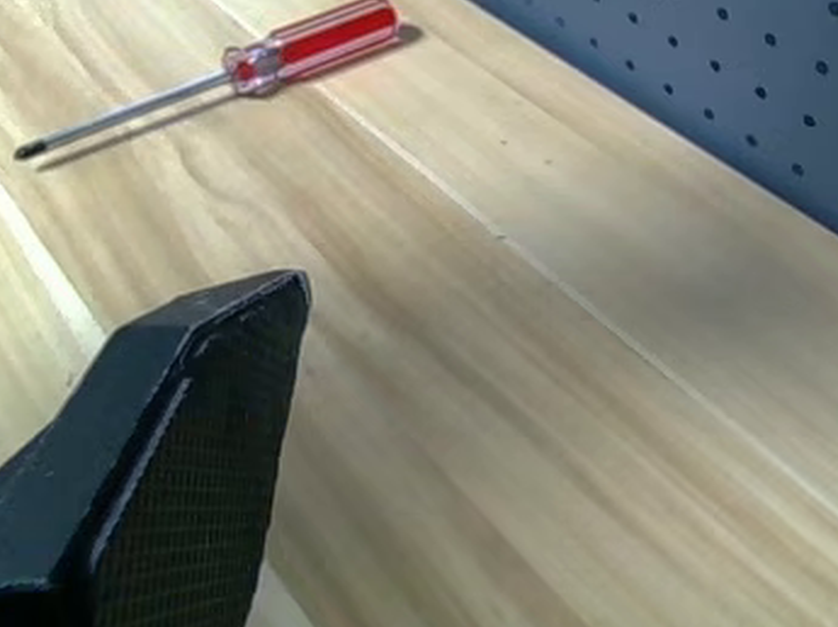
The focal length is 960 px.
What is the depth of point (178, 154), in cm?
41.2
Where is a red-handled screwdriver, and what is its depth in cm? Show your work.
Position in the image: (312, 47)
Edge pixels: (15, 155), (396, 16)
Size in the image = sqrt((396 - 15)**2 + (155 - 16)**2) = 406 px
Real size ~ 18.1 cm
Depth = focal length * real size / size in the image = 960 * 18.1 / 406 = 42.8 cm
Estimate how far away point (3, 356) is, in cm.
32.9
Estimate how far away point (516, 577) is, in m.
0.274
